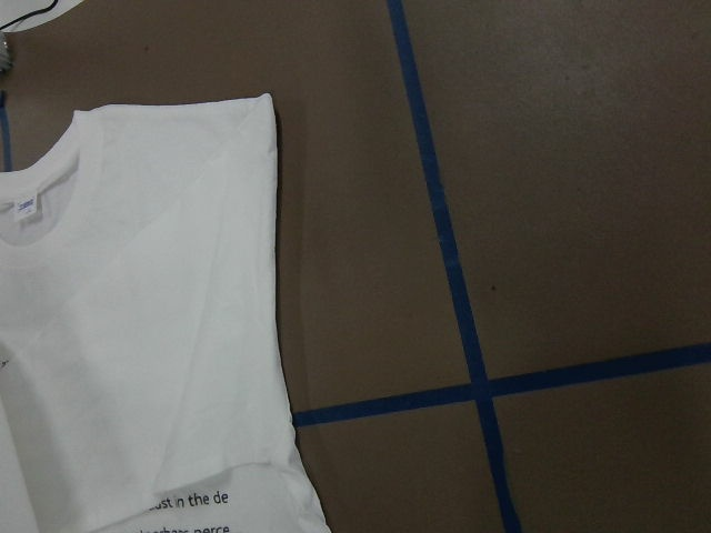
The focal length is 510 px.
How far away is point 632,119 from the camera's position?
0.941 ft

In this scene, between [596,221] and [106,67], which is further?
[106,67]

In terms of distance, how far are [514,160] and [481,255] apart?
6.1cm

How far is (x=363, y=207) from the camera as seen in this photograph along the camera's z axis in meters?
0.347

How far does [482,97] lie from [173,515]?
36.6 centimetres

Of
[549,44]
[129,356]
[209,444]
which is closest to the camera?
[549,44]

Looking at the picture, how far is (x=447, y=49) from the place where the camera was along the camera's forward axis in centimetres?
33.4

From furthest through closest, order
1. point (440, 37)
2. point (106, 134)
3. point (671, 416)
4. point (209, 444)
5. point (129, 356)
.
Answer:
point (106, 134) → point (129, 356) → point (209, 444) → point (440, 37) → point (671, 416)

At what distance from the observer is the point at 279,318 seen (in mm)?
364

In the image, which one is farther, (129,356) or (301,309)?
(129,356)

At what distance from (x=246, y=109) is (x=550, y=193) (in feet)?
0.759

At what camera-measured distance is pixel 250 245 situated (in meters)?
0.372

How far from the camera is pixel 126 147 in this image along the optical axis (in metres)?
0.436

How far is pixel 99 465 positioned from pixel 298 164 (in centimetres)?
29.1

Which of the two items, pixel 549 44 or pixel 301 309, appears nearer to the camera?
pixel 549 44

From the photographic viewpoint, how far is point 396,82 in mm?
346

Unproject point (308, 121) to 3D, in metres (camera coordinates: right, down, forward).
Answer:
(-0.035, -0.103, 0.371)

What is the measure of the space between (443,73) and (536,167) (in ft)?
0.286

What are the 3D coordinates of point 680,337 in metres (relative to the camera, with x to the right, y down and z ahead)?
(0.170, 0.038, 0.269)

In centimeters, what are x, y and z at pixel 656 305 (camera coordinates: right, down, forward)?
(16.0, 2.2, 27.4)

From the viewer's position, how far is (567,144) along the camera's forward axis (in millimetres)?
299

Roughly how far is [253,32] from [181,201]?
14.3cm

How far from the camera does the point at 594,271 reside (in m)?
0.287
